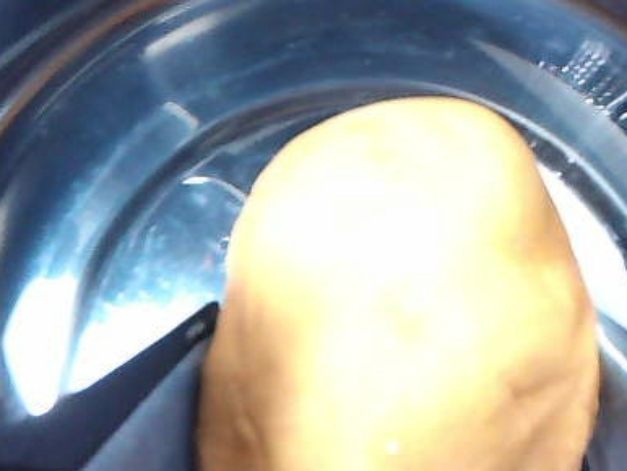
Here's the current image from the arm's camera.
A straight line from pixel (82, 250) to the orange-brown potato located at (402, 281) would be 9.5cm long.
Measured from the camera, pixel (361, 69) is 15.4cm away.
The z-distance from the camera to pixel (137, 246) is 17.2cm.
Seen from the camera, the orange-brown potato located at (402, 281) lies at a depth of 9.4cm.
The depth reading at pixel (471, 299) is 9.3cm.
